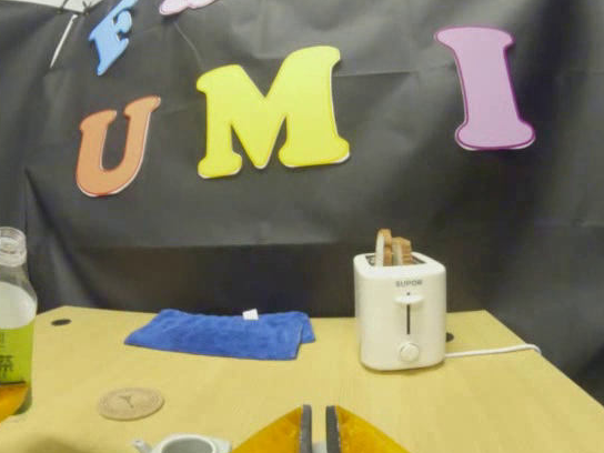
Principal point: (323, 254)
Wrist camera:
- What is the position of the white toaster expressed in the camera frame? Axes: x right, y forward, z up. Answer in mm.
= [99, 442, -67]
